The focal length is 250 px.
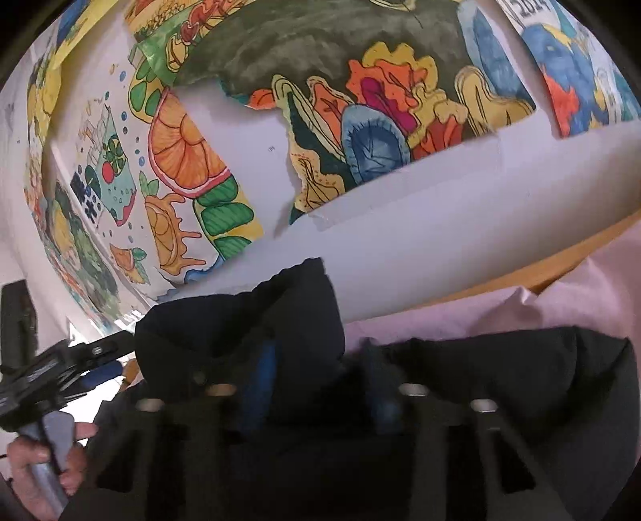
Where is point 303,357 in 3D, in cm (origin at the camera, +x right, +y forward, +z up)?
(-0.7, 11.1, -3.7)

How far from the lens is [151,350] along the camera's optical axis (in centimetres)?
16.9

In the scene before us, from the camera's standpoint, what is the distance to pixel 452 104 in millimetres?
122

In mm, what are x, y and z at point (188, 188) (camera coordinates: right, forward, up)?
(-124, 203, 85)

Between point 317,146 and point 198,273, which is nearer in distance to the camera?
point 317,146

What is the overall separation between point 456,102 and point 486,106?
1.00 inches

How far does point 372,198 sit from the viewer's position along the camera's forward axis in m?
0.184

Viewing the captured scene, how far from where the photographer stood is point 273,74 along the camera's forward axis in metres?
0.134

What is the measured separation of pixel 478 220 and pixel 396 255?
8.0cm

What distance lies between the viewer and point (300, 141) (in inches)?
6.59

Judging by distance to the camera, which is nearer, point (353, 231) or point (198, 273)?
point (353, 231)

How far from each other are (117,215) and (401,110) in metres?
0.340

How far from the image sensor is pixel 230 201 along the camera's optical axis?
0.207 metres

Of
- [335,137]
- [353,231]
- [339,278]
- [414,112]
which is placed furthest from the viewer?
[339,278]

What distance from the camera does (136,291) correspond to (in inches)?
12.87

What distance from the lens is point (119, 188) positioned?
0.216m

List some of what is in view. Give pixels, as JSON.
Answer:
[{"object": "black garment", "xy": [240, 320]}]

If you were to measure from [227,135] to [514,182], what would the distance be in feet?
0.782
